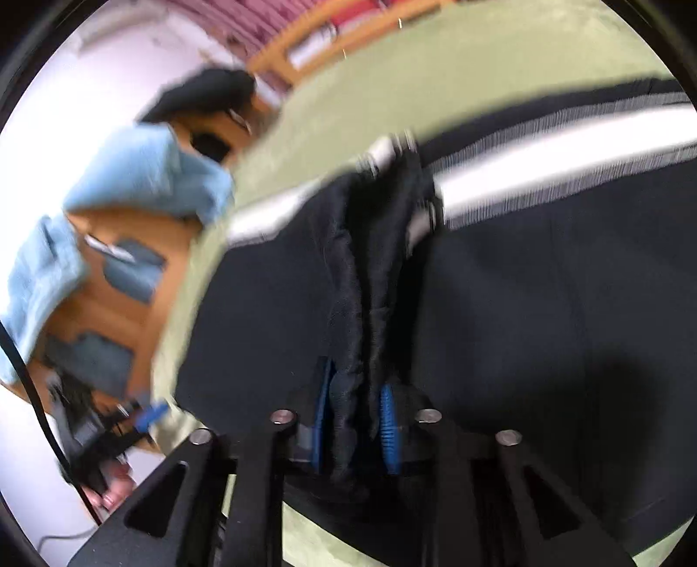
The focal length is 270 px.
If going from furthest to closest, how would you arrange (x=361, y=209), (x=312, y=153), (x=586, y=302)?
(x=312, y=153) > (x=361, y=209) > (x=586, y=302)

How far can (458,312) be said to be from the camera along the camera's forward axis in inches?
4.90

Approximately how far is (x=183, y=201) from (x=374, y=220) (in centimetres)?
63.0

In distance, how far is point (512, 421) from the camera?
88mm

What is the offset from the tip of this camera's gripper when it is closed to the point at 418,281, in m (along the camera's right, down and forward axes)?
(0.033, -0.046, 0.015)

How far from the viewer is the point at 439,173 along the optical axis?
6.67 inches

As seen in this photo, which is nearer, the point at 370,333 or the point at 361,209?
the point at 370,333

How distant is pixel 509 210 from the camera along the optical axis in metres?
0.127

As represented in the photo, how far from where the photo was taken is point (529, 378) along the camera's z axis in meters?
0.092

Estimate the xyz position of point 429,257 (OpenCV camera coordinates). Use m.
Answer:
(0.042, -0.022, 0.147)

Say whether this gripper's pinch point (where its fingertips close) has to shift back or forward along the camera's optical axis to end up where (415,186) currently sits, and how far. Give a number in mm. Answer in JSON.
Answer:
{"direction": "forward", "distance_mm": 33}

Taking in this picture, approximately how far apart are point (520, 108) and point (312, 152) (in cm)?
30.4

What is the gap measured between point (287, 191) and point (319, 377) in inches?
12.17

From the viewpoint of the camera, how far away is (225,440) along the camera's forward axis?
6.9cm

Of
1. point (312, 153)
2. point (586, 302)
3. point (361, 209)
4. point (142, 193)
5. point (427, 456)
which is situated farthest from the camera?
point (142, 193)

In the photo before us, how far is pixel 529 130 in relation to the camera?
0.135 metres

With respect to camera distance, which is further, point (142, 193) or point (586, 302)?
point (142, 193)

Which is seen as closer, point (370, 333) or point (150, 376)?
point (370, 333)

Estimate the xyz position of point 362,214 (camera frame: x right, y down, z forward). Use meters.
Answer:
(0.005, -0.049, 0.154)

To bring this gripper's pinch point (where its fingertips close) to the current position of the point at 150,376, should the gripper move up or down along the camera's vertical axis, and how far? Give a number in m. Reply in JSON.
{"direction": "down", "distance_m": 0.146}

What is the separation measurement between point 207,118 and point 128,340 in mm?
780

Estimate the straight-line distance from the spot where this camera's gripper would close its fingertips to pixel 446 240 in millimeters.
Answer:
88

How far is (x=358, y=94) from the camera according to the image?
1.299 ft

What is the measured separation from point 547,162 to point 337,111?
1.362ft

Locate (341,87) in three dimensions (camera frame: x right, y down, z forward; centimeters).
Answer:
(-3.3, -51.0, 50.9)

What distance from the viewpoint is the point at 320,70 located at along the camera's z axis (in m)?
0.756

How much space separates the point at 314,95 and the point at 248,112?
415mm
